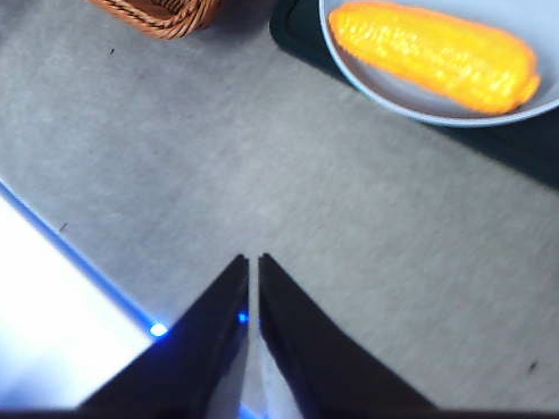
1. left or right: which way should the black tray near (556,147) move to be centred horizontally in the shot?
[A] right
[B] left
B
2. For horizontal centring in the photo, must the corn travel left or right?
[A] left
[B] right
A
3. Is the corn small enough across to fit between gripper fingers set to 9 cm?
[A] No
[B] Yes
B
